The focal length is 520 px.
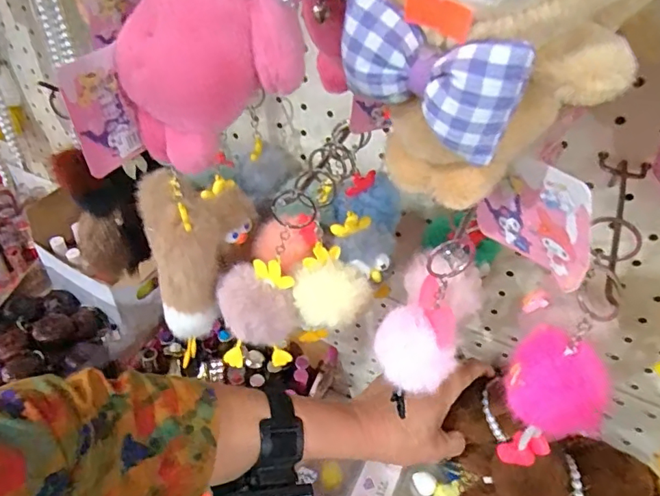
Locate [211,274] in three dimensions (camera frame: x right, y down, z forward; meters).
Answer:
(-0.089, 0.020, 0.384)

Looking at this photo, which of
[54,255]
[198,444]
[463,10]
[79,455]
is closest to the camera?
[463,10]

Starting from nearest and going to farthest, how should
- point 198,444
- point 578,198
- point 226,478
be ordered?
1. point 578,198
2. point 198,444
3. point 226,478

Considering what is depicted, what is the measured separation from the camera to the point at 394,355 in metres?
0.335

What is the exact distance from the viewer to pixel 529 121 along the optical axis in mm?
196

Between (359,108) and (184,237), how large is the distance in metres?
0.150

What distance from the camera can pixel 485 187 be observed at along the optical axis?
21.7cm

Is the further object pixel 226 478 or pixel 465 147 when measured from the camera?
pixel 226 478

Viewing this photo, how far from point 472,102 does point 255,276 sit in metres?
0.227

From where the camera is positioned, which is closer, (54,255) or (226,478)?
(226,478)

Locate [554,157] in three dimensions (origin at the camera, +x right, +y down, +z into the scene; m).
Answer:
(0.152, -0.062, 0.370)

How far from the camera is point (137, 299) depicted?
599 millimetres

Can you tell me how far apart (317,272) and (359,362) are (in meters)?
0.289

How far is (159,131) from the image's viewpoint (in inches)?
8.53

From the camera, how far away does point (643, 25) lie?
304 mm

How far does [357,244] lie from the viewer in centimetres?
39.6

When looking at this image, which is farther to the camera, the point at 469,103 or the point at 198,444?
the point at 198,444

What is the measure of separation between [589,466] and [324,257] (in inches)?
11.97

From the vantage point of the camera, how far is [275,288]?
14.27 inches

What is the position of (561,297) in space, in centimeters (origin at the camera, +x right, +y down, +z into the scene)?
(14.1, 3.1, 33.1)

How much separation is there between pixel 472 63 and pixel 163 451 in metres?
0.315

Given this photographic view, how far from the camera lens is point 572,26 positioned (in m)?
0.164

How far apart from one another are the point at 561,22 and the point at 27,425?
1.014 ft
